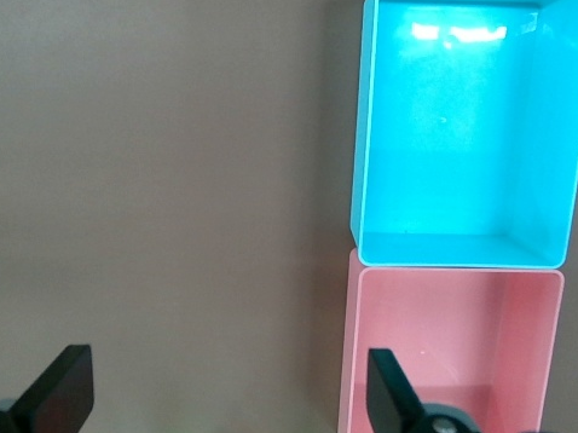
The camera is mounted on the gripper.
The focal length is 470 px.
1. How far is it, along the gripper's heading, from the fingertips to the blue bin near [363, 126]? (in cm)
38.3 cm.
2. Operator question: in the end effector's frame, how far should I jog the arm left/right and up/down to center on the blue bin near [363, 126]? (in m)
0.126 m right / 0.087 m up.
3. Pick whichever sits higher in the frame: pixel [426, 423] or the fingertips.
The fingertips.
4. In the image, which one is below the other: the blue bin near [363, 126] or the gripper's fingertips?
The gripper's fingertips.
